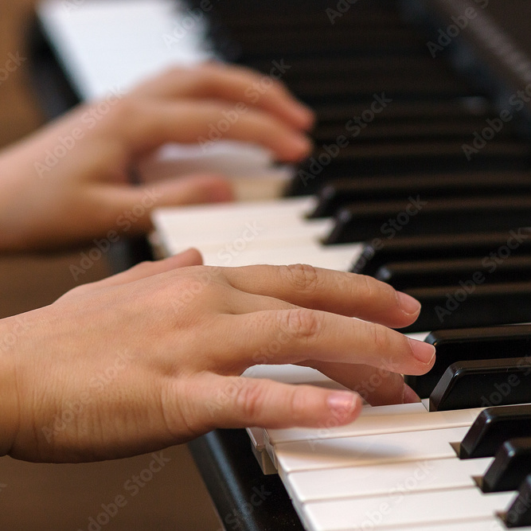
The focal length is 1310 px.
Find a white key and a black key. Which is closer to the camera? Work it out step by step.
White key: at (380, 423), depth ≈ 32.6 cm
Black key: at (476, 248), depth ≈ 38.8 cm
Comparison: 32.6 < 38.8
Answer: white key
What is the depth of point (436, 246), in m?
0.39
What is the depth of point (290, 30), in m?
0.55
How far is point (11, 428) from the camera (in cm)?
32.7
